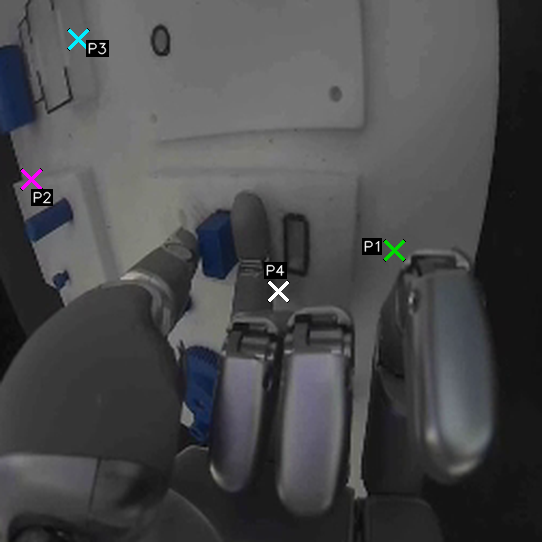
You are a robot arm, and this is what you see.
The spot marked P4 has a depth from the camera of 5.8 inches.
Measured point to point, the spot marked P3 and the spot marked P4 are 6.7 inches apart.
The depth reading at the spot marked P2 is 8.6 inches.
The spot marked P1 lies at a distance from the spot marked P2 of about 12.1 inches.
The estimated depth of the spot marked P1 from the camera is 4.8 inches.
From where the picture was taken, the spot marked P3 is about 5.3 inches away.
